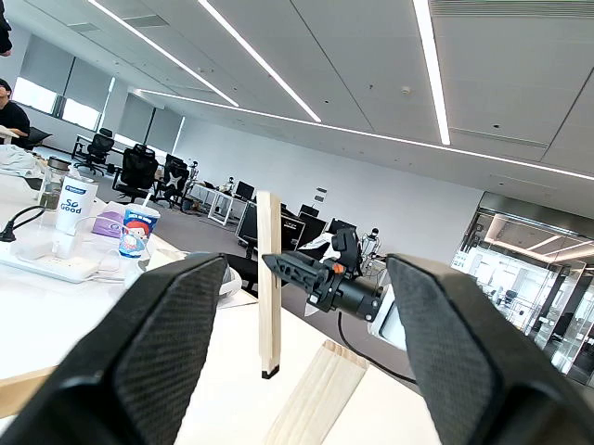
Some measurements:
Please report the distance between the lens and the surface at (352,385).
209 mm
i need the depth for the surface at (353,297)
301 mm
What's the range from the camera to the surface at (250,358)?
578 mm
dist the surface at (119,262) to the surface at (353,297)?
754 mm
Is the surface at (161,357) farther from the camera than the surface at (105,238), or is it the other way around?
the surface at (105,238)
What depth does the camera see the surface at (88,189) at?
868 mm
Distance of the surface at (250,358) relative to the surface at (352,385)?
418 mm
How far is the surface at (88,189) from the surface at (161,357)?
1042 mm
